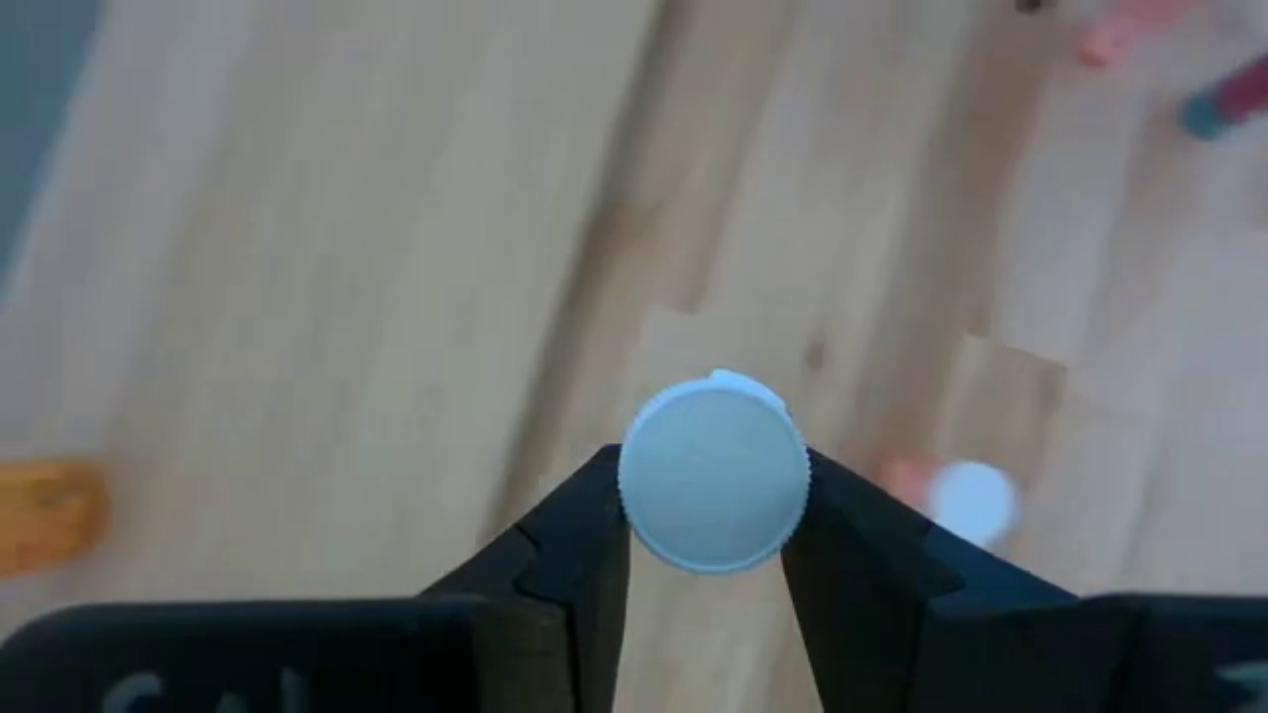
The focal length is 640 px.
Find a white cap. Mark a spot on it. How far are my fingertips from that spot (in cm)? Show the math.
Where the fingertips would meet: pixel (700, 474), depth ≈ 11.0 cm
White cap: pixel (716, 456), depth ≈ 8.8 cm
Forward = object depth - fingertip depth = 8.8 - 11.0 = -2.2 cm
Right of the fingertips ≈ 0.0 cm
Down from the fingertips ≈ -0.6 cm
Total distance = sqrt(forward^2 + right^2 + down^2) = sqrt((-2.2)^2 + 0.0^2 + (-0.6)^2) = 2.3 cm
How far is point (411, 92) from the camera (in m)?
0.234
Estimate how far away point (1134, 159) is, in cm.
26.9
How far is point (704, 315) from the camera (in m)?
0.273
